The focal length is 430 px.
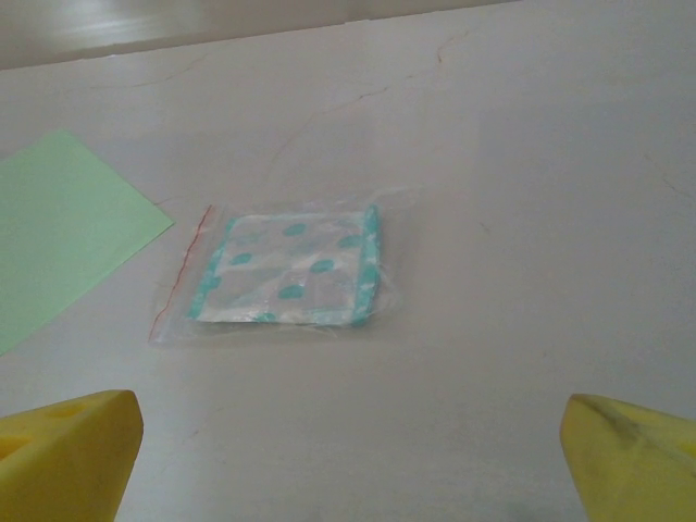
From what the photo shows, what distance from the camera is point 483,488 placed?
5.41 inches

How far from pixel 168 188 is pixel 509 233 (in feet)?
0.672

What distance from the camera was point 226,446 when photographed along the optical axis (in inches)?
6.38

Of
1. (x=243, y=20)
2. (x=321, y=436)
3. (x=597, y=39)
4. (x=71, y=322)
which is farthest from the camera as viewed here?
(x=243, y=20)

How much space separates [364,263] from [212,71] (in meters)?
0.263

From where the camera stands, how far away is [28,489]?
0.064m

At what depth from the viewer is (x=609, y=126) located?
23.0cm

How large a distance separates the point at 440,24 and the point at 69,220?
12.13 inches

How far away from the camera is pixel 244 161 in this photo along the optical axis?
27.3 cm

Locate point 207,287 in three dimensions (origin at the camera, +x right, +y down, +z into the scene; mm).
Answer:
(-68, 13, 209)

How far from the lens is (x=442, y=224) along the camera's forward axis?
209 millimetres

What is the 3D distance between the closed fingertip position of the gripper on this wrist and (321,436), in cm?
7.2

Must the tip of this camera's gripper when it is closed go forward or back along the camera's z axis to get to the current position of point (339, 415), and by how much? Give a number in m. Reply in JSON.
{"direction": "forward", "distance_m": 0.067}

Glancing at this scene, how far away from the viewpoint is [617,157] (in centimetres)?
21.5

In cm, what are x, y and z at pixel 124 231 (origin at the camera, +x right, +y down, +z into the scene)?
(-13.1, -1.8, 25.2)

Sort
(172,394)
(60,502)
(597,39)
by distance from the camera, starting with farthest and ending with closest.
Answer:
1. (597,39)
2. (172,394)
3. (60,502)

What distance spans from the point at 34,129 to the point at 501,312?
1.321 feet

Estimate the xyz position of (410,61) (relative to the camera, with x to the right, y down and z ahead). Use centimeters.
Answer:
(4.7, -14.6, 31.2)

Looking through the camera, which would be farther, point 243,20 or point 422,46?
point 243,20

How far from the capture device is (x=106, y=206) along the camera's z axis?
0.271 metres

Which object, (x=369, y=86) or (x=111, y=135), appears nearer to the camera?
(x=369, y=86)

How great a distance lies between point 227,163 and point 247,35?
0.224 meters

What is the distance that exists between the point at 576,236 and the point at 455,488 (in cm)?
12.1

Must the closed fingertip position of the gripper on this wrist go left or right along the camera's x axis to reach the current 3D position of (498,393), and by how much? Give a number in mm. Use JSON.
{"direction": "right", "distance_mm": 54}

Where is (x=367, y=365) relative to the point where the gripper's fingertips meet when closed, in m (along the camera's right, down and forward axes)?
(0.007, 0.008, 0.077)

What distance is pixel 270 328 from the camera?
19.0 centimetres

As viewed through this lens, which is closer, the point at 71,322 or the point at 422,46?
the point at 71,322
